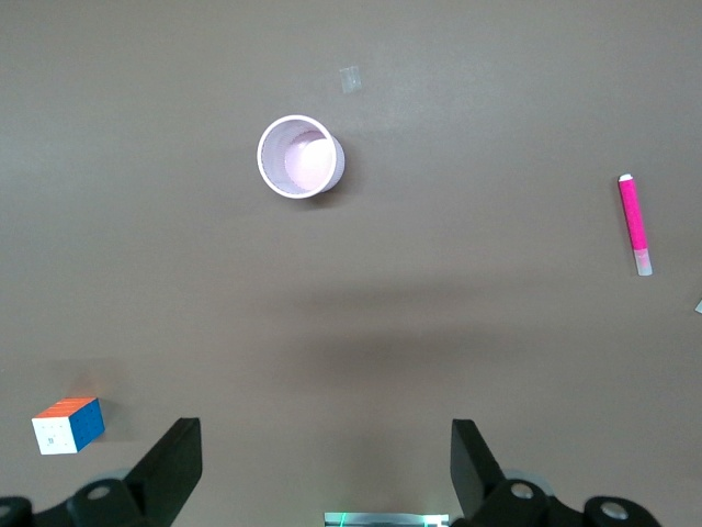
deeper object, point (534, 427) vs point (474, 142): point (534, 427)
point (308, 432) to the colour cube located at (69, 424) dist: 34.7 cm
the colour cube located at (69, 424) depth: 61.3 cm
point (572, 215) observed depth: 53.8 cm
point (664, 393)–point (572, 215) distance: 28.4 cm
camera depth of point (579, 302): 56.2 cm
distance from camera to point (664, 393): 57.9 cm
